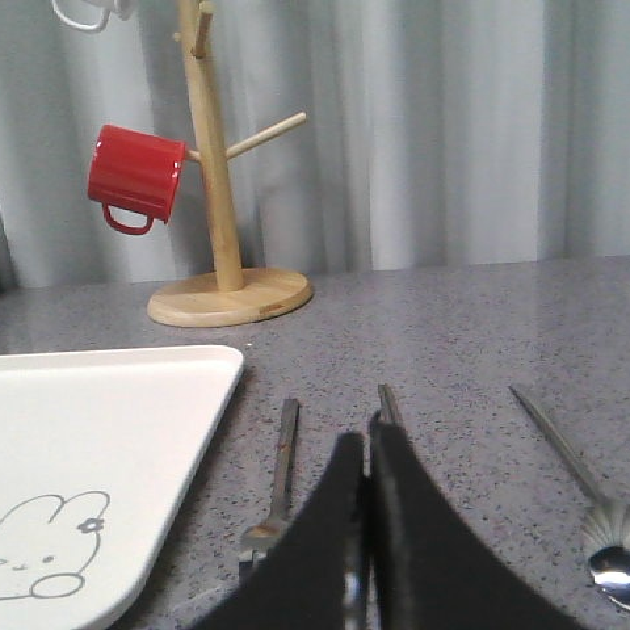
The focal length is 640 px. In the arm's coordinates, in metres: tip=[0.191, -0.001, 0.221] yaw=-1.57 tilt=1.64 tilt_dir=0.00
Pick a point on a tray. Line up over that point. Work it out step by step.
Tray: at (72, 449)
Where the gripper would land: below the image
Gap right in the image ≈ -0.175 m
Gap up in the image ≈ 0.216 m
Image right, in the arm's axes = (cos(yaw), sin(yaw)) = (cos(-1.57), sin(-1.57)) = (0.001, -1.000)
Image up, in the arm's axes = (-sin(yaw), cos(yaw)) = (1.000, 0.001)
Move = gap right * image right + gap up * image up = -0.175 * (0.001, -1.000) + 0.216 * (1.000, 0.001) = (0.216, 0.175) m
Goal = tip + move = (0.191, -0.001) + (0.216, 0.175) = (0.407, 0.174) m
Length of the move = sqrt(0.216^2 + 0.175^2) = 0.278 m
Lined up to begin with (within 0.02 m)? 0.278 >= 0.02, so no
